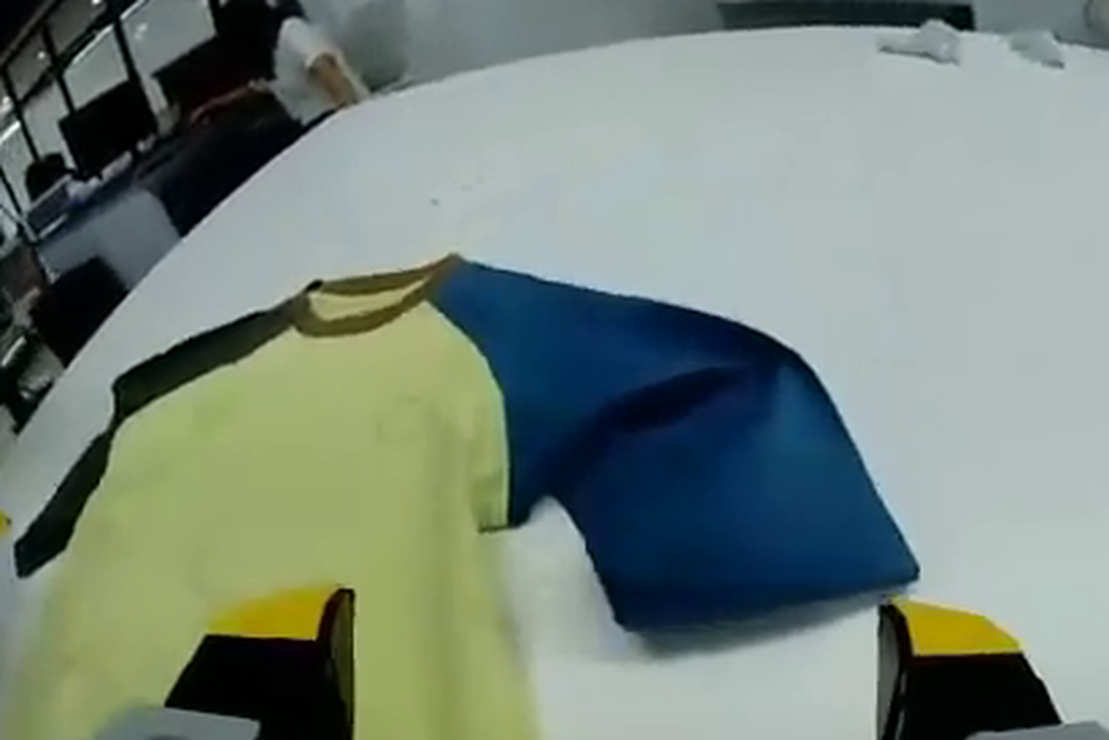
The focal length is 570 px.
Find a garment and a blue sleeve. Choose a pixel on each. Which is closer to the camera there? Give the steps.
Garment: pixel (333, 441), depth ≈ 27.0 cm
Blue sleeve: pixel (692, 446), depth ≈ 22.2 cm
Depths: 22.2 < 27.0
Closer: blue sleeve
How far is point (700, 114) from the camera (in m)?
0.546
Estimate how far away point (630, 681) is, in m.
0.164
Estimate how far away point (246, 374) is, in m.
0.336
